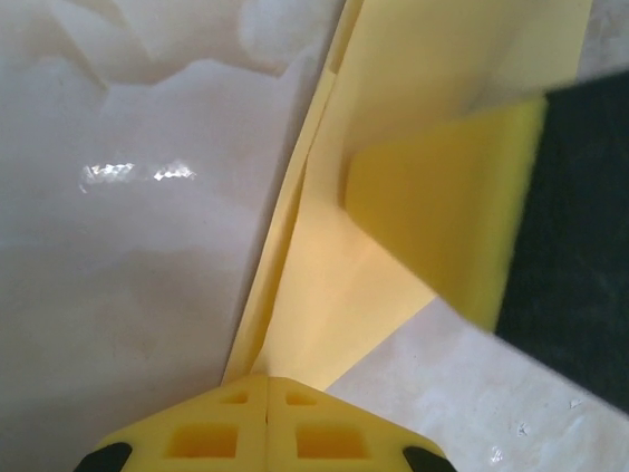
How much do the fingers need to go left or right to get in line with the paper located at [360, 290] (cm)? Answer: Right 2.2 cm.
Estimate how much forward motion is left before the fingertips draw level with the paper located at [360, 290]. Answer in cm. Answer: 2.2 cm.
How should the TCP move vertically in its camera image, up or down, to point straight at the paper located at [360, 290]? Answer: Up.
